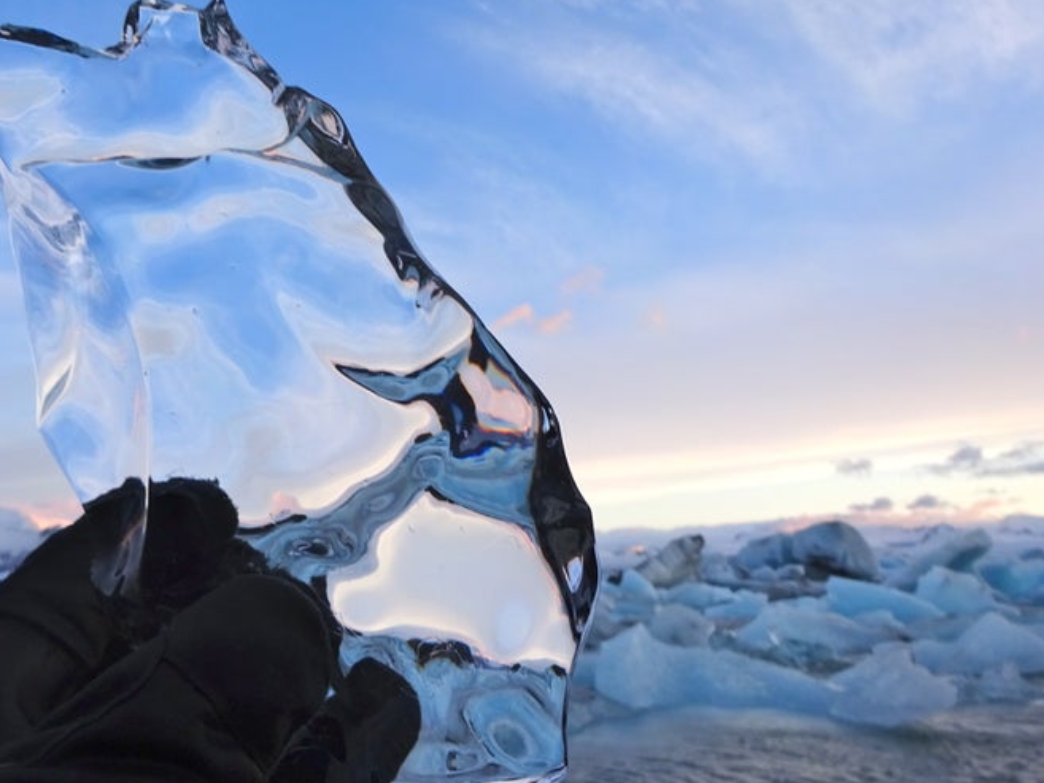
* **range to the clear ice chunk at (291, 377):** 38.8 cm.
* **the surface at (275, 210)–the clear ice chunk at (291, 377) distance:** 4.6 cm.
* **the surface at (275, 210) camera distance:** 39.0 cm.
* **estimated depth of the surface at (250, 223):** 39.0 cm.
